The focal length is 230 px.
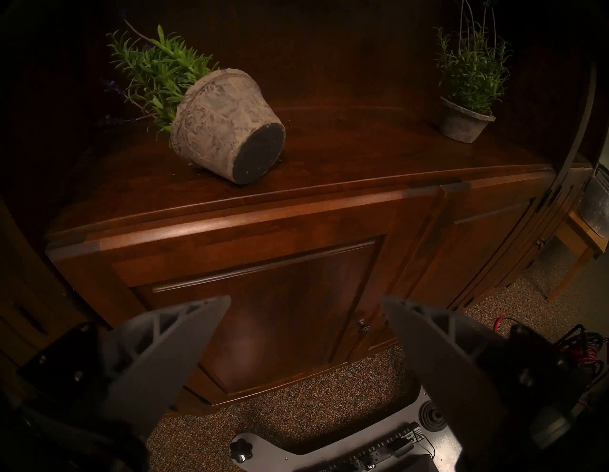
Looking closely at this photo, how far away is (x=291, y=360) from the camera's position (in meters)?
0.504

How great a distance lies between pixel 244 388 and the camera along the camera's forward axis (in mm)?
554

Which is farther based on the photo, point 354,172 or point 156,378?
point 354,172

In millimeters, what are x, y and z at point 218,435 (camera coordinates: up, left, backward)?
(-615, 266, -618)

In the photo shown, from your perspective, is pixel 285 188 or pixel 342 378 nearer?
pixel 285 188

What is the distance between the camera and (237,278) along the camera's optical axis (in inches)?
9.75

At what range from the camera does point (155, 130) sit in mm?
325

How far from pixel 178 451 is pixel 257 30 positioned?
106.8 cm

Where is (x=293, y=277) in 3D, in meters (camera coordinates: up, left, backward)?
(-0.050, 0.013, -0.283)

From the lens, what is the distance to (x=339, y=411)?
0.693 meters

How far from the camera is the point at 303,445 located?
2.021 ft

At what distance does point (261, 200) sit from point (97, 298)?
192 mm

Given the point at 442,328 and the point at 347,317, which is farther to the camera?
the point at 347,317

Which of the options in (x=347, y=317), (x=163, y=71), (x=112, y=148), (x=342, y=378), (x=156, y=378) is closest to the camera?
(x=156, y=378)

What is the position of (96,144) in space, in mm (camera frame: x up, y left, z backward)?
(140, 313, -291)

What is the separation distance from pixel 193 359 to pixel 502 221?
1.752 feet

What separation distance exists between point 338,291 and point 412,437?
55.7 cm

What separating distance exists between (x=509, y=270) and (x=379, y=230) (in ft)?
2.711

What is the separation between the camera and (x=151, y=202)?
193 mm

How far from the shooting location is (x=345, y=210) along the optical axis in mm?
231

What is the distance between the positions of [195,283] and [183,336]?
0.171 meters

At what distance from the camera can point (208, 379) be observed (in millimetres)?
429

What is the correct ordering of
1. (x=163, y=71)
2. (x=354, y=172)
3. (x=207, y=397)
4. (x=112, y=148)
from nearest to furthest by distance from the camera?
(x=163, y=71)
(x=354, y=172)
(x=112, y=148)
(x=207, y=397)
